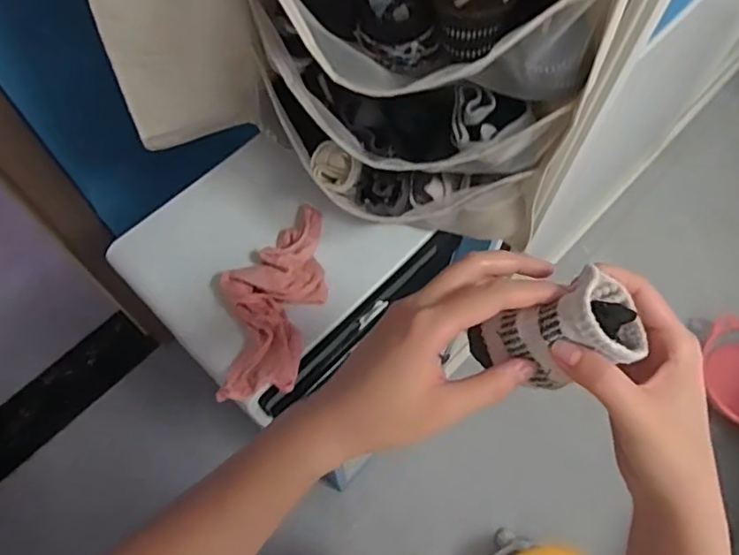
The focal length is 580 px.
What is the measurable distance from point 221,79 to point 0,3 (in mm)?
389

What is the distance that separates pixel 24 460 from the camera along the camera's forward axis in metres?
1.496

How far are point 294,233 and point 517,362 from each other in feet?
1.299

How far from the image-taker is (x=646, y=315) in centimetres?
30.2

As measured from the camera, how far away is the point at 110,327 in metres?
1.585

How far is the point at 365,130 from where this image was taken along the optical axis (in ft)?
1.660

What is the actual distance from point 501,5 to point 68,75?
0.711 m

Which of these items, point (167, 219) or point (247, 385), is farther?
point (167, 219)

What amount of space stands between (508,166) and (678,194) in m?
1.650

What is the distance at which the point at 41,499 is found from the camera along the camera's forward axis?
4.852 ft

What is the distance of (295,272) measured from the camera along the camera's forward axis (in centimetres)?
61.1

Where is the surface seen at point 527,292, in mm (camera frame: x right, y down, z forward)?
(77, 7, 283)

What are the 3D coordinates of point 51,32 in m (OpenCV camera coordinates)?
(-0.430, -0.332, 0.788)

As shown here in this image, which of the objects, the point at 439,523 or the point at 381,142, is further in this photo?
the point at 439,523

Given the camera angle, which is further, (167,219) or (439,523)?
(439,523)

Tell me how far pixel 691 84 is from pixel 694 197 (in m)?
0.494

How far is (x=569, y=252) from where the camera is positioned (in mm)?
1726

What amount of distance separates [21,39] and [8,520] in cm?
122.0

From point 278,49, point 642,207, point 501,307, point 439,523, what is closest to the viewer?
point 501,307

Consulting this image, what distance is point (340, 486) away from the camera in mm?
1359

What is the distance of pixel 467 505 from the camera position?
1.356 meters

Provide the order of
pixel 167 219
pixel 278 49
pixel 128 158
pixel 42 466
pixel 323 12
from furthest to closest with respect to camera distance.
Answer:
pixel 42 466 > pixel 128 158 > pixel 167 219 > pixel 278 49 > pixel 323 12

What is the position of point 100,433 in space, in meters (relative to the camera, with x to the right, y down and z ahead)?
(-0.712, 0.413, 1.539)
